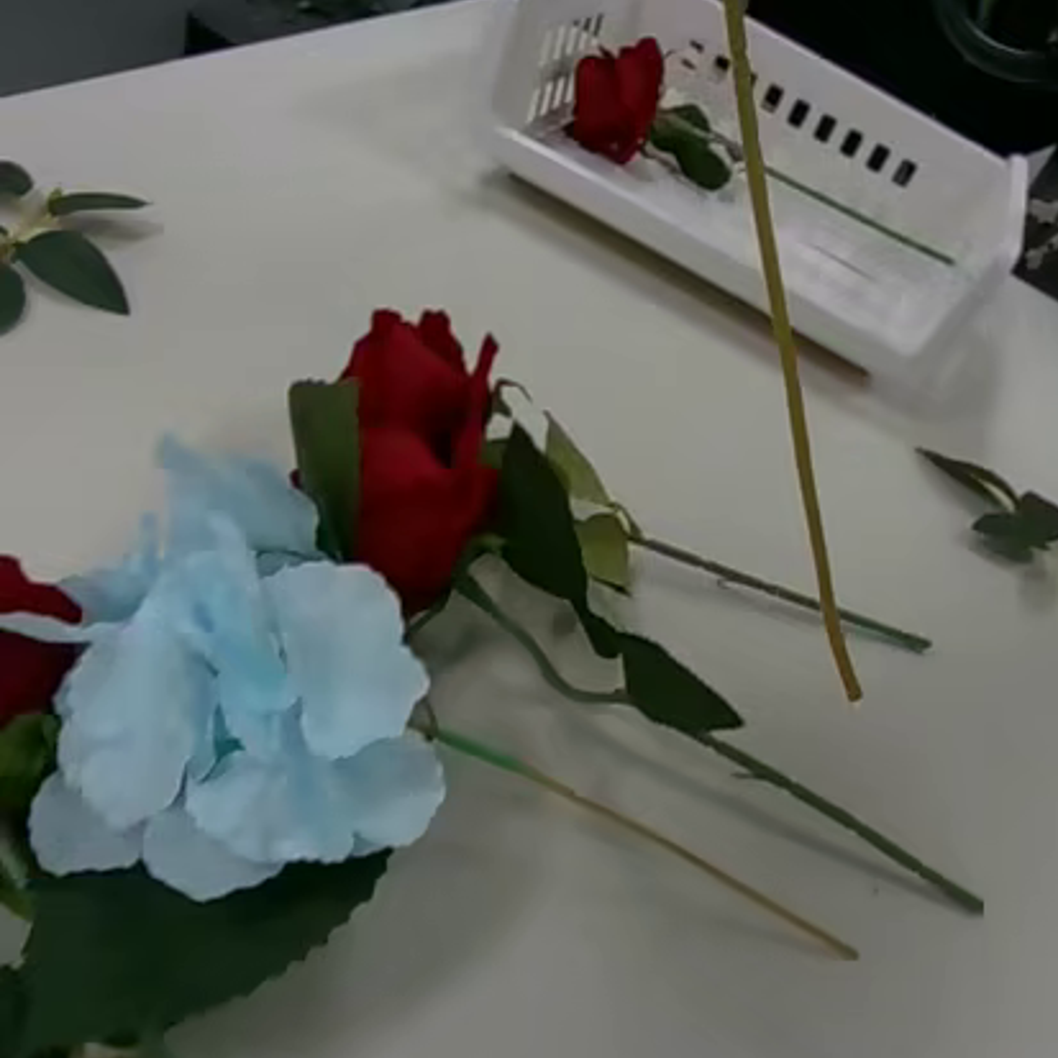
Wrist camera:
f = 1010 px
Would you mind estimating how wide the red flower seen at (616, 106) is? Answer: The breadth of the red flower seen at (616, 106) is about 5.8 cm.
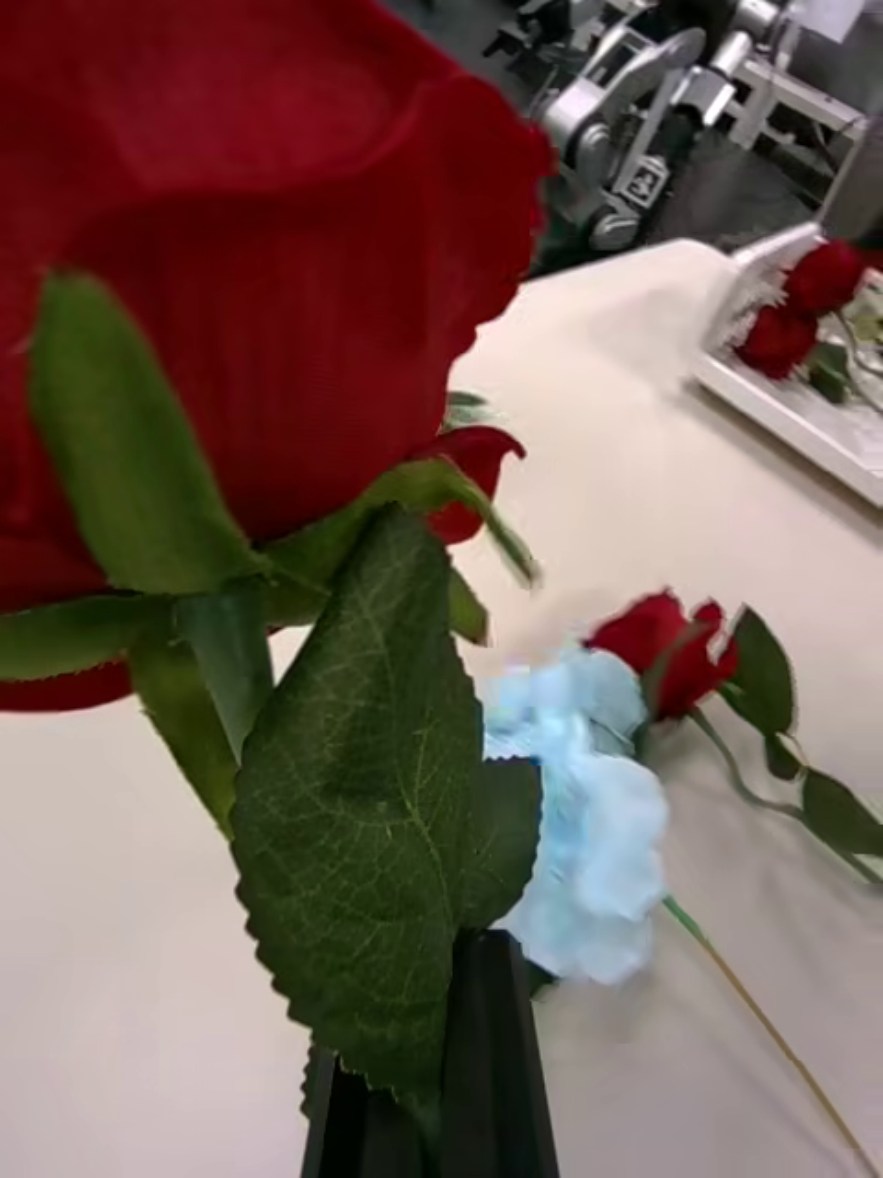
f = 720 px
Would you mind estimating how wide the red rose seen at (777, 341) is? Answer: The breadth of the red rose seen at (777, 341) is about 6.2 cm.
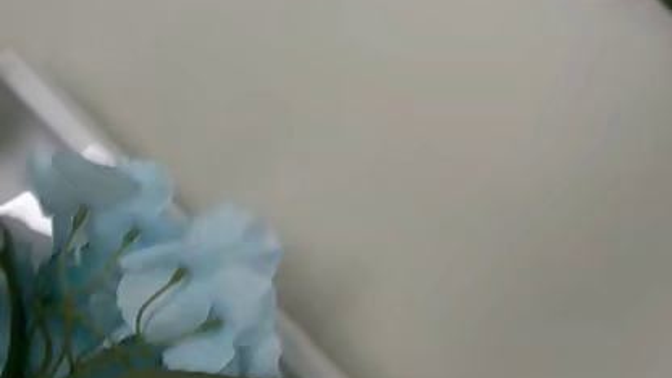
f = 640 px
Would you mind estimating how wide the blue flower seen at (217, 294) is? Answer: The breadth of the blue flower seen at (217, 294) is about 5.9 cm.
